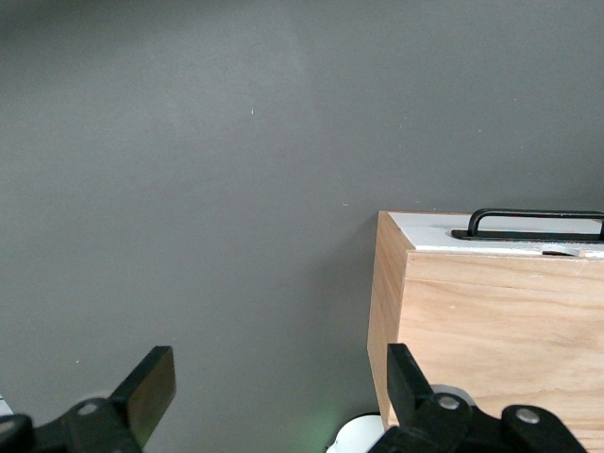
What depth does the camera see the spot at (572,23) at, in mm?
Roughly 509 millimetres
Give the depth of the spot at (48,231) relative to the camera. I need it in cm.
Roughly 62.3 centimetres
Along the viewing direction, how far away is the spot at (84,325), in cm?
Roughly 67.2 centimetres
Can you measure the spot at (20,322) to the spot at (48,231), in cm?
Roughly 19.7 centimetres
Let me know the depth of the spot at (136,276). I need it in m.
Roughly 0.641 metres
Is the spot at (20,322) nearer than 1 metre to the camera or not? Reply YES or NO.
YES
